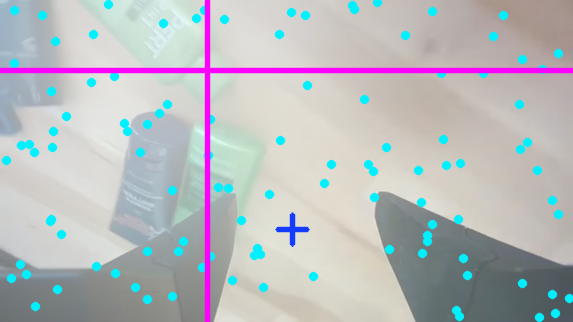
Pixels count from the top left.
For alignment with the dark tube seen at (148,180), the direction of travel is left.
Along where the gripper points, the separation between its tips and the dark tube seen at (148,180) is 1.8 inches.
